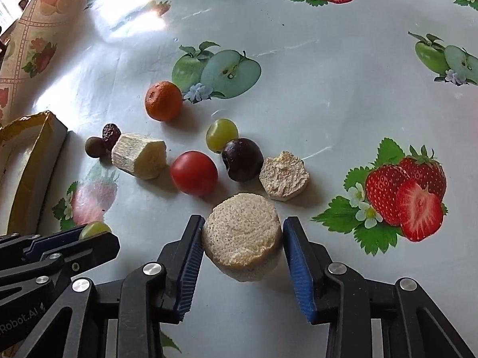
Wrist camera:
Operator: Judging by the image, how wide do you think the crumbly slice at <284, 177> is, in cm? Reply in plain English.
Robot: Probably around 2.8 cm.
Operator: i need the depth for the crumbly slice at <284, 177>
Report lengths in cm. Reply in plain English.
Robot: 14.6 cm, roughly.
